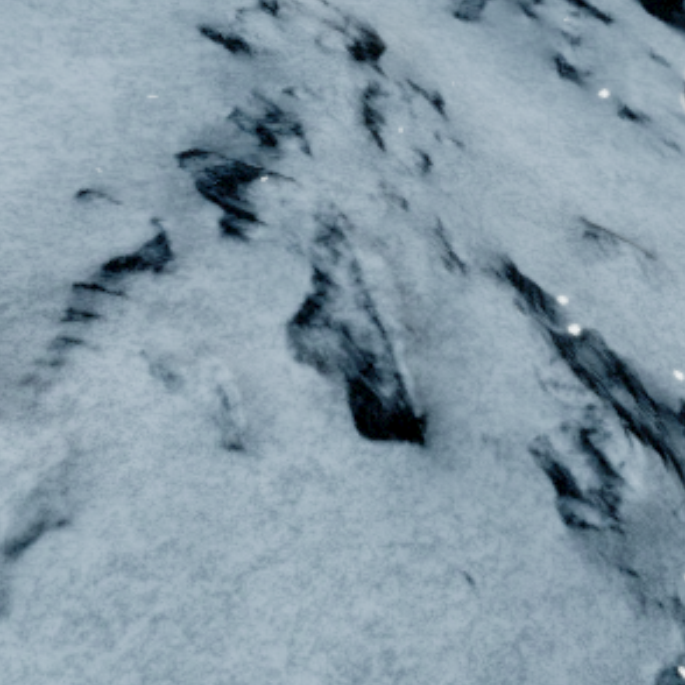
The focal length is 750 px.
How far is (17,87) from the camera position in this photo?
416 centimetres

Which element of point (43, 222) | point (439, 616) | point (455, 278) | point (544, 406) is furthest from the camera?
point (455, 278)

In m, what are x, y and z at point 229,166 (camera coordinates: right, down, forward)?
(-0.68, -1.08, 4.40)

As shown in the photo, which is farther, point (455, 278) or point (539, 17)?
point (539, 17)

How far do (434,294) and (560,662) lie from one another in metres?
1.88

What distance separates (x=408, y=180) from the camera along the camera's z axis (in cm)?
501

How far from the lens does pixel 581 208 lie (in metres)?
6.07

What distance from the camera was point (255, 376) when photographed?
3.67m

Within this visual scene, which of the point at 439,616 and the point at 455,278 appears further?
the point at 455,278

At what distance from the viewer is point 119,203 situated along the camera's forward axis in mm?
3971

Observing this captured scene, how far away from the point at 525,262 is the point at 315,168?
1634 mm

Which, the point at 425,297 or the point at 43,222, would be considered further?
the point at 425,297

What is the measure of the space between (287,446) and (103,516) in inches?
32.9

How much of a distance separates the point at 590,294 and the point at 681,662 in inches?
94.1

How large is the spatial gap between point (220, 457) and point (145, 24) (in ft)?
10.3

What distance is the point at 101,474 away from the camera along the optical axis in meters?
3.18

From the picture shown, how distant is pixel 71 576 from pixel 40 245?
1547 mm

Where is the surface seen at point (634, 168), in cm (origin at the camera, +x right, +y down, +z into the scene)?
(279, -167, 684)

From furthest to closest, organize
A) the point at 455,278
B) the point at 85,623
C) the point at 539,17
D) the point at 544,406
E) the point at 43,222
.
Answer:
the point at 539,17, the point at 455,278, the point at 544,406, the point at 43,222, the point at 85,623

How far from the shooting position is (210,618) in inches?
123

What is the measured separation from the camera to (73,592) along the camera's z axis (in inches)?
116

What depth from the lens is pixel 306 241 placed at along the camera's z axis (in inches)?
166

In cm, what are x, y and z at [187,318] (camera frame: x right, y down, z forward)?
(-75, -15, 369)
